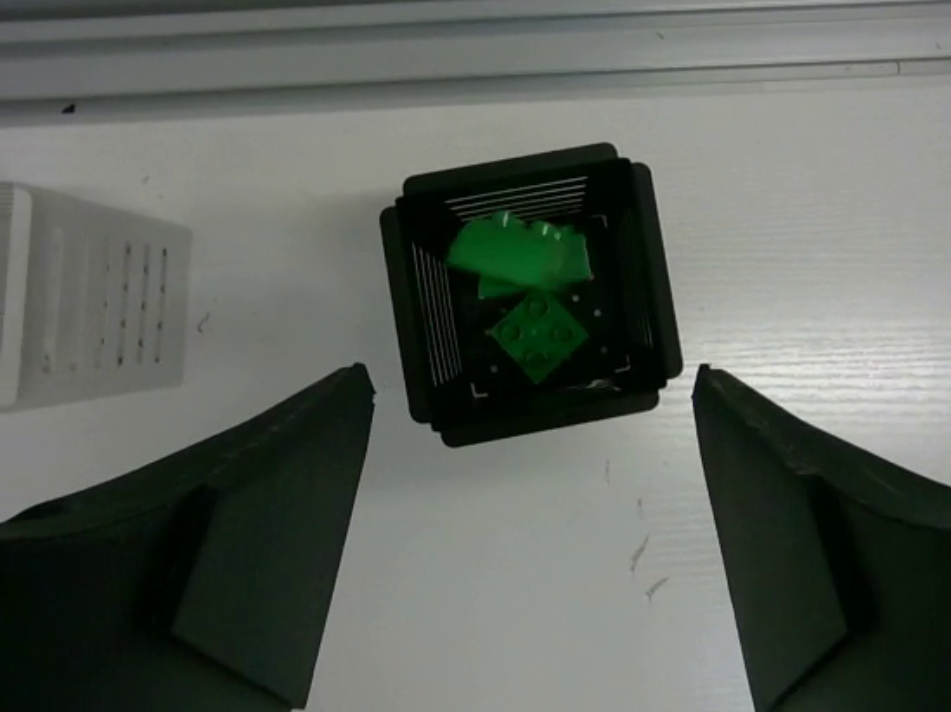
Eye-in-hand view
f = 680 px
### Determine the physical width of the black bin at (529, 297). Answer in cm.
8.6

### In this image, which is closer: the black bin at (529, 297) or the back rail?
black bin

### If I'm looking through this camera, how far away is the white slatted bin at (87, 297) (cm)?
24.7

